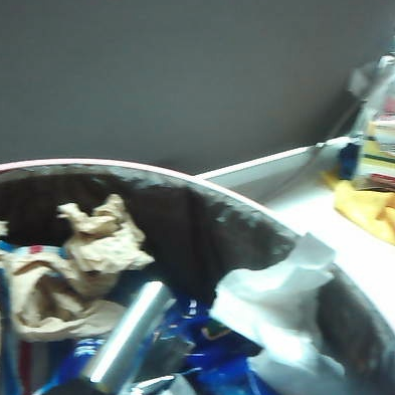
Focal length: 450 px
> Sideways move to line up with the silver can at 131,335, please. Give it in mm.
left by 9
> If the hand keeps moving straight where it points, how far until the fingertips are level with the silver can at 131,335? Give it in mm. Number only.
58
